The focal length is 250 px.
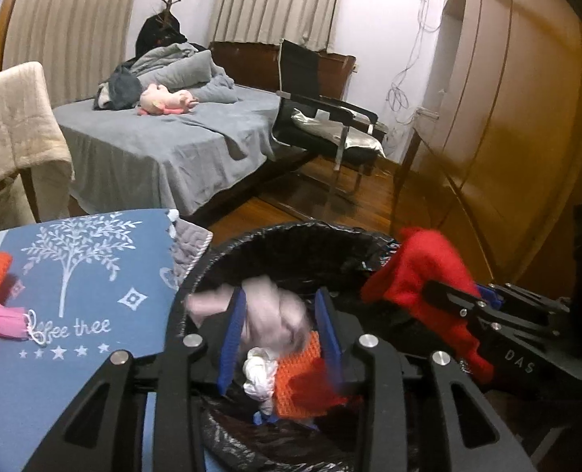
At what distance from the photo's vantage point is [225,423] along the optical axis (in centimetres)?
14.5

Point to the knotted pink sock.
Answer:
(275, 313)

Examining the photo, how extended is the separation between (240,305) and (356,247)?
27.7 cm

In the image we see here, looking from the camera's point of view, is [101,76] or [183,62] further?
[101,76]

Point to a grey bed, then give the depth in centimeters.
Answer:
[166, 132], 75.2 centimeters

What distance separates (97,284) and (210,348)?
0.240 meters

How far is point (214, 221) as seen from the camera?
1.120 meters

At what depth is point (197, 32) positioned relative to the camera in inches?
86.10

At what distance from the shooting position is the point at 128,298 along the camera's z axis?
0.217 meters

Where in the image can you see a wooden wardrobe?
(521,111)

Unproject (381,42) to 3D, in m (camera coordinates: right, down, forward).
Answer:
(0.898, -1.856, 1.736)

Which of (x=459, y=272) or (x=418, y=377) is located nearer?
(x=418, y=377)

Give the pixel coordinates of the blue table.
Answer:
[77, 333]

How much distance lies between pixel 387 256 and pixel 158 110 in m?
1.126

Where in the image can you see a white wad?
(258,373)

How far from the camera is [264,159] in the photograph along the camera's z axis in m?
1.271

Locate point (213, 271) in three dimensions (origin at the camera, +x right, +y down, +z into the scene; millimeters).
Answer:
(-86, 39, 264)

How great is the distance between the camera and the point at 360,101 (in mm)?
2135

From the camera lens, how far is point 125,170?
2.357 ft

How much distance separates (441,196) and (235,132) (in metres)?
0.846

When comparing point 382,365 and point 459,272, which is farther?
point 459,272

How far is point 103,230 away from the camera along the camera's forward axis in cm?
28.0

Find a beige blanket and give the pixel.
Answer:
(0, 123)
